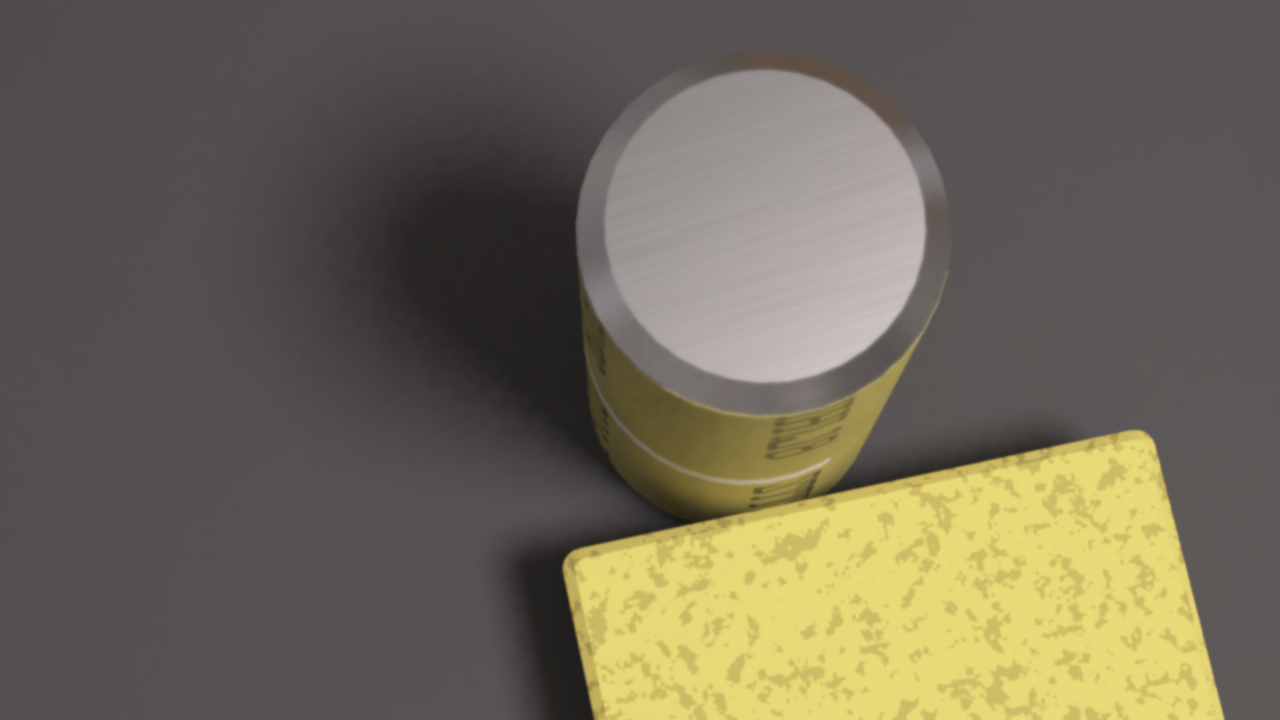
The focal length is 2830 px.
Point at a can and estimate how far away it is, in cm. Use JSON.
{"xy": [753, 278], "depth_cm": 39.4}
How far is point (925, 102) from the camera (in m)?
0.54
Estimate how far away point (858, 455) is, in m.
0.53
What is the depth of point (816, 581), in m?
0.48
